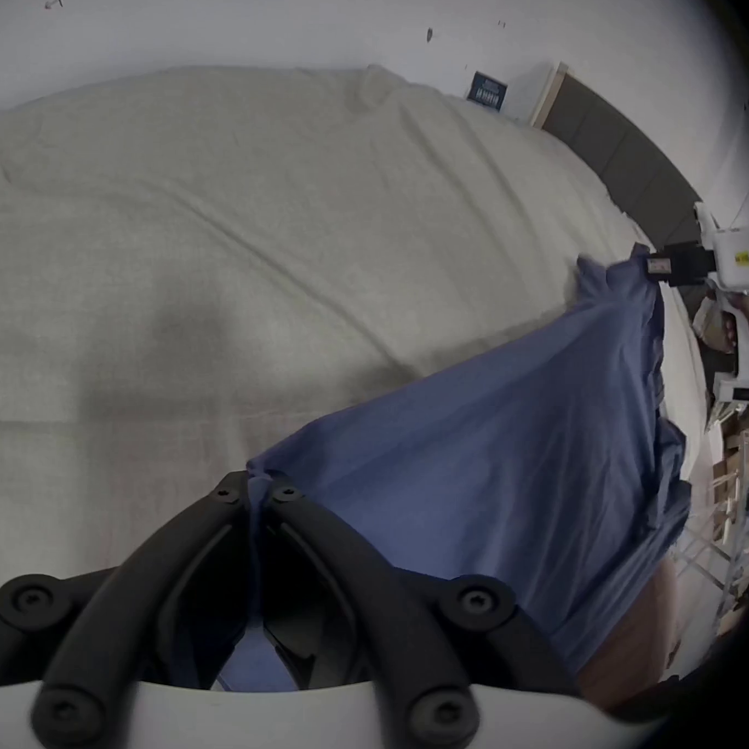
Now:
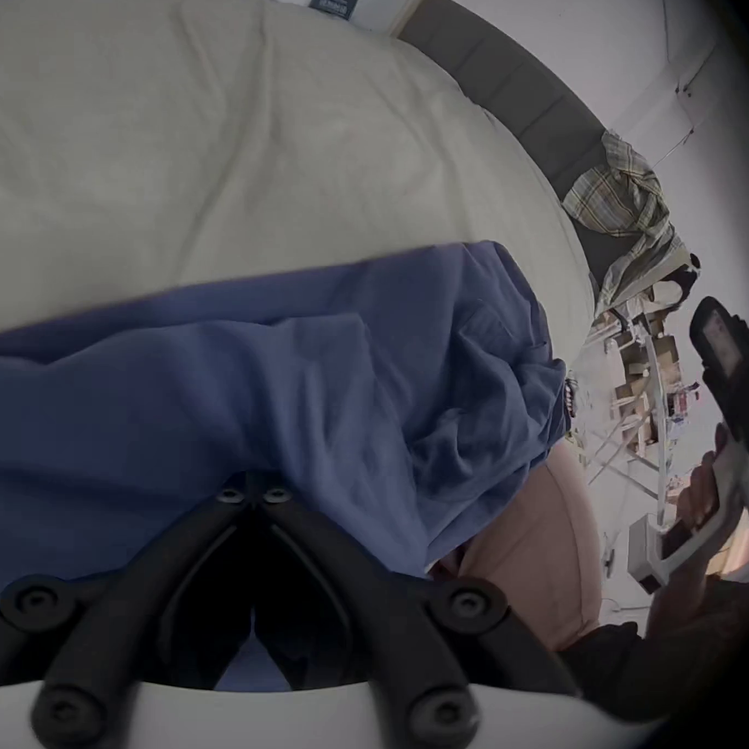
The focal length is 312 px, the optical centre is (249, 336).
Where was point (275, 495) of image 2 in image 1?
on the gripper
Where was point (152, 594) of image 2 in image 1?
on the gripper
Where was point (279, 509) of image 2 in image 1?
on the gripper
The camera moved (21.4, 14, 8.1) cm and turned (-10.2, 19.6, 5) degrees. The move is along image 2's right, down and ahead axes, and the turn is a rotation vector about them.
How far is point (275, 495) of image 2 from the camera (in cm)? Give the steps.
In image 1: it moves with the camera, so can't triangulate
Estimated depth: about 8.8 cm
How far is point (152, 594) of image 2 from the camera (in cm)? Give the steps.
In image 1: it moves with the camera, so can't triangulate
Estimated depth: about 4.7 cm
